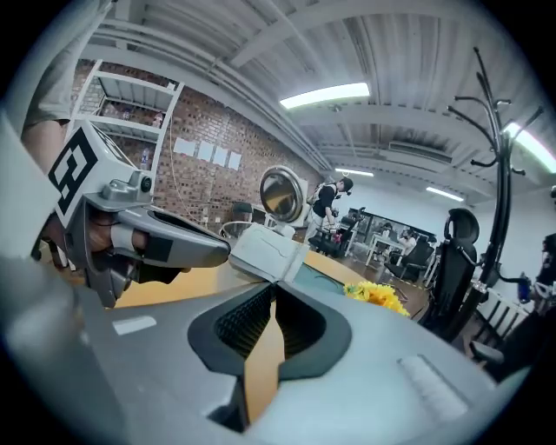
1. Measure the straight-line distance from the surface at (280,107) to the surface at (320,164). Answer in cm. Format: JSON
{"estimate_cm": 278.5}
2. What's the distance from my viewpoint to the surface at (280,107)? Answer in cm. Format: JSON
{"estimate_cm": 207.4}
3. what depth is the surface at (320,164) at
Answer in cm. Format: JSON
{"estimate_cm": 440.9}
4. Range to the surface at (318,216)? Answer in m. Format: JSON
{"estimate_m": 2.048}
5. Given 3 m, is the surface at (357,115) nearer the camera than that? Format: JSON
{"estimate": true}
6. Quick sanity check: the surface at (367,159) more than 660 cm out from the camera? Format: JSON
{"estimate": false}
